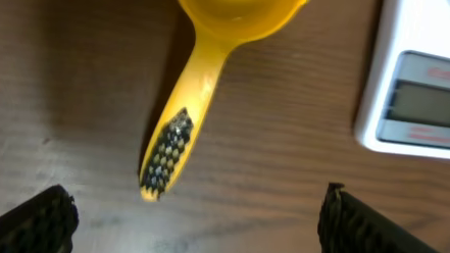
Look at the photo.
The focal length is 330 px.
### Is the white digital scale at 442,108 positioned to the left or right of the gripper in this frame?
right

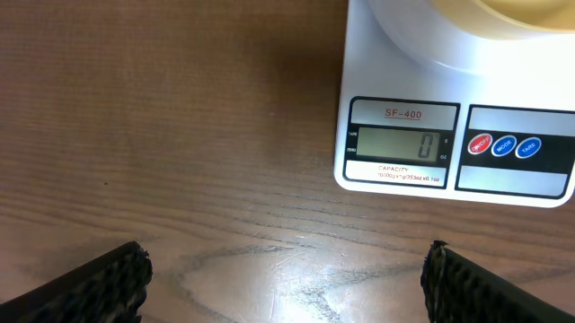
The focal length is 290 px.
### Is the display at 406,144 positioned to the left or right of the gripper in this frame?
right

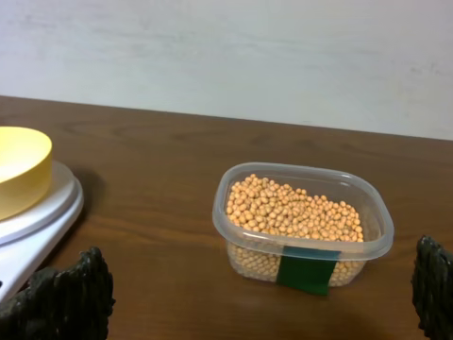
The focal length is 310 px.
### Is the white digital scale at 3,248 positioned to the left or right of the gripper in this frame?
left

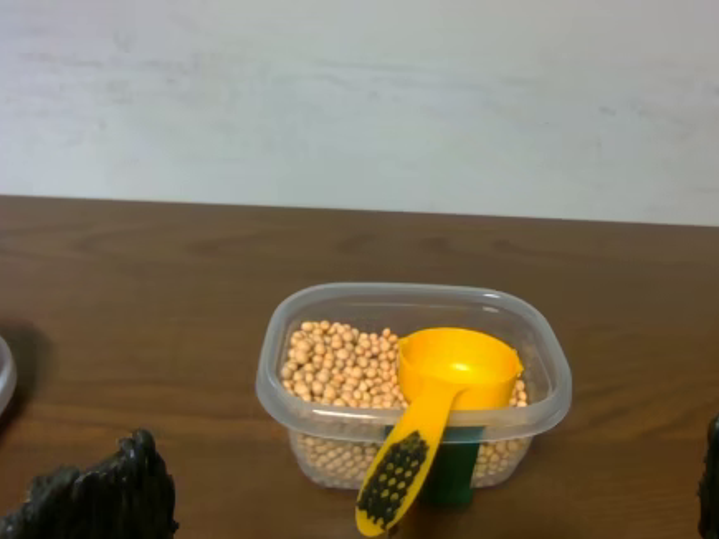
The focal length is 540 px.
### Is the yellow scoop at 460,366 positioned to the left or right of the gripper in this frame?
right

